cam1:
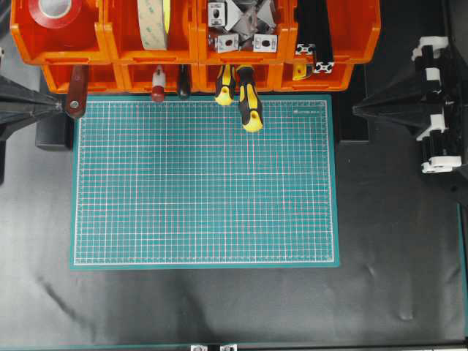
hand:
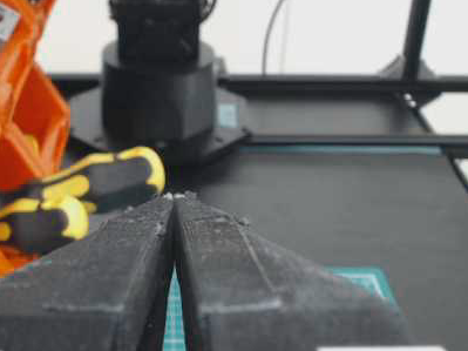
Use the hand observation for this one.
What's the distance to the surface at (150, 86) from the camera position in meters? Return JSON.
{"result_m": 0.76}

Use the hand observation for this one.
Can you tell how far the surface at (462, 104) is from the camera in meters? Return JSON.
{"result_m": 2.09}

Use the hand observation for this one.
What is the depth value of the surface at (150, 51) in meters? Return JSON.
{"result_m": 0.78}

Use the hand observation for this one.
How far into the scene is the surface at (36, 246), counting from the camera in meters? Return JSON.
{"result_m": 0.37}

